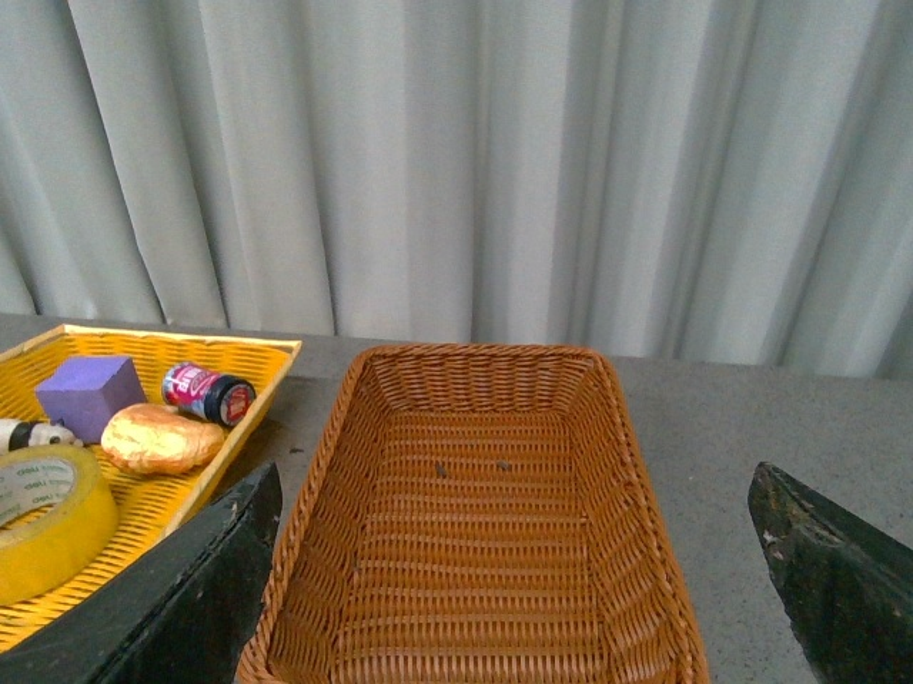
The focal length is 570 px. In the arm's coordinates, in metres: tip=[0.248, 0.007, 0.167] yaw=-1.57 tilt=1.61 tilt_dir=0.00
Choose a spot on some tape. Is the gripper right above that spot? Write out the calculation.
Tape: at (46, 549)
Going straight down, the gripper lands: below the image
Offset right in the image: about -0.284 m
Offset up in the image: about 0.187 m
Image right, in the arm's axes = (cos(yaw), sin(yaw)) = (cos(-1.57), sin(-1.57)) = (0.001, -1.000)
Image up, in the arm's axes = (-sin(yaw), cos(yaw)) = (1.000, 0.001)
Move = offset right * image right + offset up * image up = -0.284 * (0.001, -1.000) + 0.187 * (1.000, 0.001) = (0.187, 0.284) m
Goal = tip + move = (0.248, 0.007) + (0.187, 0.284) = (0.435, 0.291) m
Length of the move = sqrt(0.187^2 + 0.284^2) = 0.340 m
Lined up (within 0.02 m)? 0.340 >= 0.02, so no
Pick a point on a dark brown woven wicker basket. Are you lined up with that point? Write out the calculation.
Dark brown woven wicker basket: at (474, 537)
Going straight down, the gripper lands: below the image
Offset right in the image: about -0.003 m
Offset up in the image: about 0.223 m
Image right, in the arm's axes = (cos(yaw), sin(yaw)) = (cos(-1.57), sin(-1.57)) = (0.001, -1.000)
Image up, in the arm's axes = (-sin(yaw), cos(yaw)) = (1.000, 0.001)
Move = offset right * image right + offset up * image up = -0.003 * (0.001, -1.000) + 0.223 * (1.000, 0.001) = (0.223, 0.003) m
Goal = tip + move = (0.248, 0.007) + (0.223, 0.003) = (0.471, 0.010) m
Length of the move = sqrt(0.223^2 + 0.003^2) = 0.223 m
Lined up (within 0.02 m)? 0.223 >= 0.02, so no
